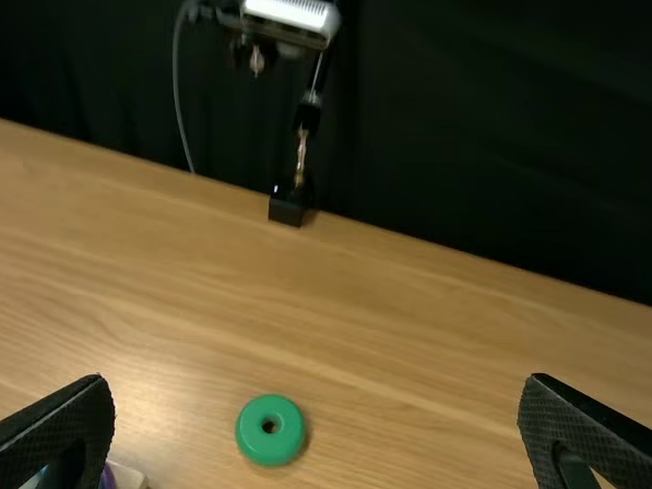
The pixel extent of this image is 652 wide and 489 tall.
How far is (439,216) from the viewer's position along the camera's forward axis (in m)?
0.659

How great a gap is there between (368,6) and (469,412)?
476 mm

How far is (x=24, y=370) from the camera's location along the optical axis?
371 millimetres

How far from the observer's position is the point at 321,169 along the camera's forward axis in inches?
26.90

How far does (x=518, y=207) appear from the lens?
23.89 inches

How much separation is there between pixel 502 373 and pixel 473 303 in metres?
0.091

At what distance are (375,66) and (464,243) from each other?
0.303m

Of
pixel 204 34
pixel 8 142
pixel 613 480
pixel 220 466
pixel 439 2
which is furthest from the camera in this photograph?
pixel 8 142

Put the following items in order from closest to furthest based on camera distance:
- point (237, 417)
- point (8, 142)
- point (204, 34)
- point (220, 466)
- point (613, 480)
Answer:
point (613, 480)
point (220, 466)
point (237, 417)
point (204, 34)
point (8, 142)

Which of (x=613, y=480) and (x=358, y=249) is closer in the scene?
(x=613, y=480)

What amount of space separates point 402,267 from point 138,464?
349 millimetres

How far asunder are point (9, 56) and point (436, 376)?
0.819m

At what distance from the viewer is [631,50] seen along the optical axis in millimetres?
457

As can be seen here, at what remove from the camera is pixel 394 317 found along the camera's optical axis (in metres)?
0.474

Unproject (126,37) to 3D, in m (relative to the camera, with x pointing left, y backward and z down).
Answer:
(0.285, -0.589, -0.295)

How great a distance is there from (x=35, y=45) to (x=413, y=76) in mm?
592

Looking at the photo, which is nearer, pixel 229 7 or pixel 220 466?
pixel 220 466

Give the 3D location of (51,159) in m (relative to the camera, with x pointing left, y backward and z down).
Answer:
(0.397, -0.597, -0.123)

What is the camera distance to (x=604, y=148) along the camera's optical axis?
0.524 m

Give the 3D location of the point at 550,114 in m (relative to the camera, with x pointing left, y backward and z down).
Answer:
(-0.274, -0.521, -0.159)

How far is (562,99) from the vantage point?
19.98 inches

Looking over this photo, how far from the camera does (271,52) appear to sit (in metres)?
0.424

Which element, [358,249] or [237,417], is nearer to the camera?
[237,417]
